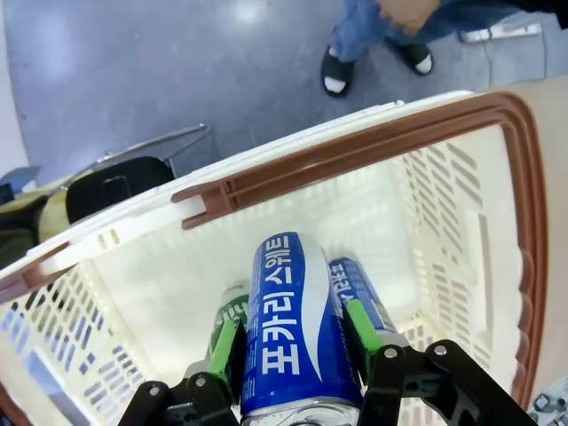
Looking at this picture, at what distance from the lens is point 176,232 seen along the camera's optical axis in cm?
31.6

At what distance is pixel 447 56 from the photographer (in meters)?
0.945

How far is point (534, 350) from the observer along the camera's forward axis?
142 mm

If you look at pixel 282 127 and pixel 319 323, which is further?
pixel 282 127

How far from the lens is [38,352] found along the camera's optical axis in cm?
21.7

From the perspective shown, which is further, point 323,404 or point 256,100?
point 256,100

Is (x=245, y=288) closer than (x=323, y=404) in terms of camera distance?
No

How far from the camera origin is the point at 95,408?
256 millimetres

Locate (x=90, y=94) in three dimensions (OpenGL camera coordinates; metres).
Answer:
(-0.679, 0.455, -0.966)

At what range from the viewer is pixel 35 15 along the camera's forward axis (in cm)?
82.5

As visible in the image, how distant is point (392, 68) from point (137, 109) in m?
0.890

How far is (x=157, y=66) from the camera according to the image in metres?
0.962

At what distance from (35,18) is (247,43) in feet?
3.001

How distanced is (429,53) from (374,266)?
94.9cm

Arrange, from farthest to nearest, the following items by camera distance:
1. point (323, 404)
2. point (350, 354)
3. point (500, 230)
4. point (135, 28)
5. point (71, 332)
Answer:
1. point (135, 28)
2. point (71, 332)
3. point (500, 230)
4. point (350, 354)
5. point (323, 404)

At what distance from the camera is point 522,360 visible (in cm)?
15.2

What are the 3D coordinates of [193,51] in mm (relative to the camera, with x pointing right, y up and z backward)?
(-289, 570, -957)

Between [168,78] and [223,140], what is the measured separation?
29.5 centimetres

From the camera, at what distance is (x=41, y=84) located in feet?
3.001

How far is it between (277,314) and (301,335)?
0.016 m

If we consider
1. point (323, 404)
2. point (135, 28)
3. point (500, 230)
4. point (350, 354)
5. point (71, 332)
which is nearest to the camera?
point (323, 404)

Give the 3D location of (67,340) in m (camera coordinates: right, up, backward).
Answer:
(-0.213, -0.121, -0.260)

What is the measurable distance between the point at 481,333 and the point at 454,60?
3.639 feet
